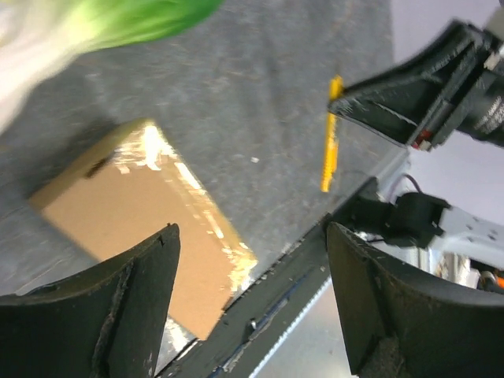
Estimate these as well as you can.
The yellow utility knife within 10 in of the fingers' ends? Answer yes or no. yes
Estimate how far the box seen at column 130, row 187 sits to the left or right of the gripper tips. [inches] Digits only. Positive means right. -3.4
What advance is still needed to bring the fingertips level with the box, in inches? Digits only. 2.4
